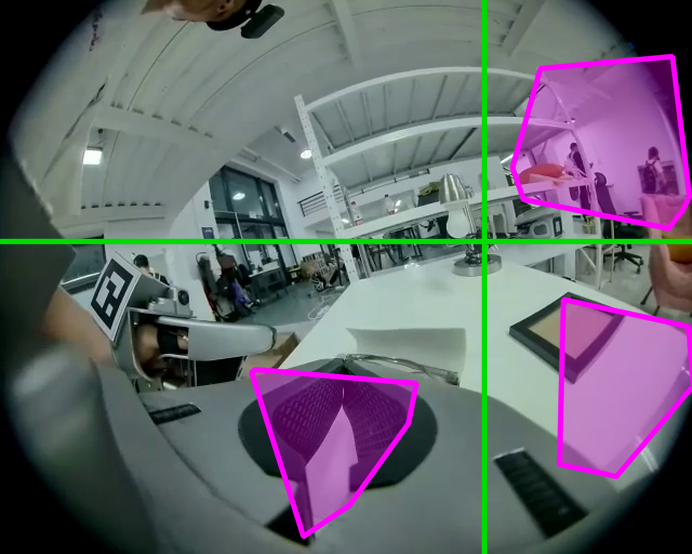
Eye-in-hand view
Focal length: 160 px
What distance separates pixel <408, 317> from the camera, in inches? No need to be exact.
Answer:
About 13 inches.
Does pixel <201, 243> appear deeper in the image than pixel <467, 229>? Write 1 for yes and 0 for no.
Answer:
1
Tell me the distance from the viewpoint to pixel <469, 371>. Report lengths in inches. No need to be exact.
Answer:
About 6 inches.
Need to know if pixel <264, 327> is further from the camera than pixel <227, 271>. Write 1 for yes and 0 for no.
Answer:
0
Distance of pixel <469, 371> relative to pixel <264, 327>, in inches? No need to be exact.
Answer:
9 inches or so.
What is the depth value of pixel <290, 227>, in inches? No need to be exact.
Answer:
Close to 219 inches.
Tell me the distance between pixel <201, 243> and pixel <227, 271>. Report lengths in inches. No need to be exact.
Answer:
Approximately 33 inches.
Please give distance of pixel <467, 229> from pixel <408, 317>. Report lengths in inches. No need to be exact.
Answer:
roughly 8 inches
